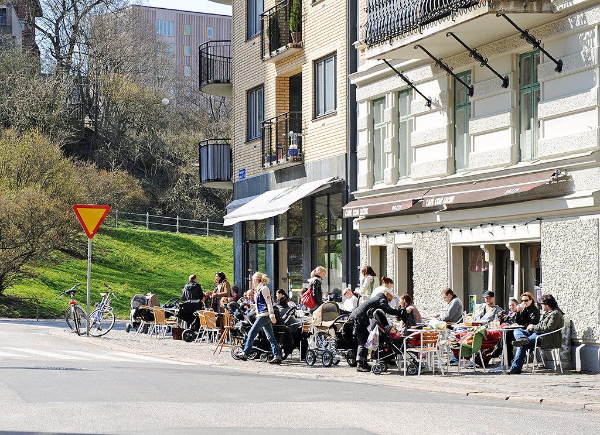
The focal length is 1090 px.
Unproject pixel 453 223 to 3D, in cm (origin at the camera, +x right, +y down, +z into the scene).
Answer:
(299, 13, 2133)

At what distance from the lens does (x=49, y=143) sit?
149 ft

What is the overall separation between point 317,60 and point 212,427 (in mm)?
18798

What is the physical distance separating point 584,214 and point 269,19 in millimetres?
14773

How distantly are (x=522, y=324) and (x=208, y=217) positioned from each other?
47.0 metres

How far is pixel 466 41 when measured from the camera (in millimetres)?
20250

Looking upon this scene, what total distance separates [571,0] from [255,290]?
7.81 meters

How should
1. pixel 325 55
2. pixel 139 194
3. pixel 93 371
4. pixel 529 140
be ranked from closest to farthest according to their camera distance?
pixel 93 371
pixel 529 140
pixel 325 55
pixel 139 194

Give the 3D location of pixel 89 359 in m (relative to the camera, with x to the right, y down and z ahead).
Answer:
(-3.68, 2.49, 19.11)

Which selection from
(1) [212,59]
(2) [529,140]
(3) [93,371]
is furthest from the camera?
(1) [212,59]

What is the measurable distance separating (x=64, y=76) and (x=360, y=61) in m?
37.0

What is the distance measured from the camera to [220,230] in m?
63.1

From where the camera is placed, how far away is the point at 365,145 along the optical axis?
80.9ft

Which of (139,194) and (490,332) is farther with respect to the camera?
(139,194)

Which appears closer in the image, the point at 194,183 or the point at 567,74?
the point at 567,74

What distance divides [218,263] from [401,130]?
33458mm

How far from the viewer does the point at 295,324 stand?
1977 centimetres

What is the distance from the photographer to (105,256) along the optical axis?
52656 millimetres

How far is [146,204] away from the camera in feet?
204

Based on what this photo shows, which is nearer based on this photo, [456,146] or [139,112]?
[456,146]

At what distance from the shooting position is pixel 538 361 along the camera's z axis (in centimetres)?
1839

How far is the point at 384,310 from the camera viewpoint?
57.5 feet

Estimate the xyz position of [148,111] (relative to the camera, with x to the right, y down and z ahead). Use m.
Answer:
(-8.77, -6.14, 63.25)
